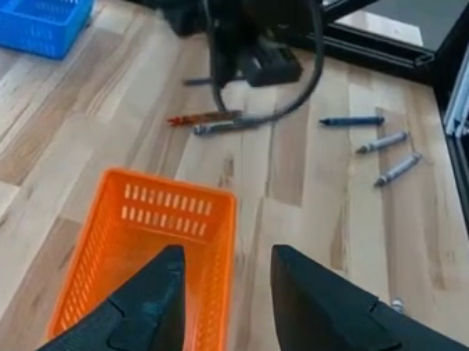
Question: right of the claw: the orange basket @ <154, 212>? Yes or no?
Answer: no

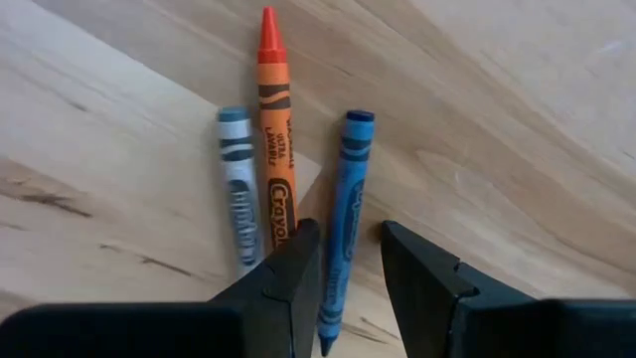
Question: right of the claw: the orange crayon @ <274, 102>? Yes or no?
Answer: no

